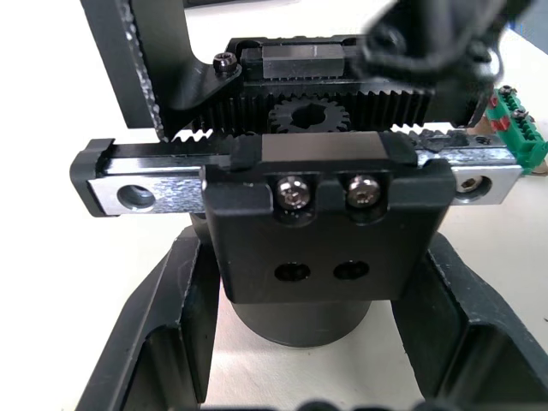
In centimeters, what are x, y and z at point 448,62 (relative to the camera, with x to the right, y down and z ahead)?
(3.2, -2.6, 6.1)

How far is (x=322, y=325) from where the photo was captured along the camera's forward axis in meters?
0.083

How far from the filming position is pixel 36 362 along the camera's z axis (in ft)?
0.294

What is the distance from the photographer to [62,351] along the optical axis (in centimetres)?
9.1

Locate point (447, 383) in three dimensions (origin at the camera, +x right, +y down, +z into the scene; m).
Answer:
(0.033, 0.034, 0.064)

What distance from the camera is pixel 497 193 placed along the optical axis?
2.49 inches

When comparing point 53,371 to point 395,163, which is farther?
point 53,371

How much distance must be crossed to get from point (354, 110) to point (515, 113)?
0.108 m

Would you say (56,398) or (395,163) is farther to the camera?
(56,398)

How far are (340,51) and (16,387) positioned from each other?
0.113 metres

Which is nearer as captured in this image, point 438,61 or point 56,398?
point 438,61

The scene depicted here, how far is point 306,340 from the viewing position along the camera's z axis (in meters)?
0.088

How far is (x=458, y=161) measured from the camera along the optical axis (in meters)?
0.060

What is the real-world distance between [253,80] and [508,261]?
0.319ft

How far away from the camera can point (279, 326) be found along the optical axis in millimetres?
83

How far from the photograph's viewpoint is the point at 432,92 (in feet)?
0.222

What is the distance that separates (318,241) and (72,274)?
9.0cm

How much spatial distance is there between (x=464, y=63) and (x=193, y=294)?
0.218ft

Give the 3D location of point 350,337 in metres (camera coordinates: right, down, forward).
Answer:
(0.021, 0.037, 0.094)

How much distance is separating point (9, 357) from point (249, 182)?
0.091 meters

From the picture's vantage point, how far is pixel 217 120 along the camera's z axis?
7.1cm
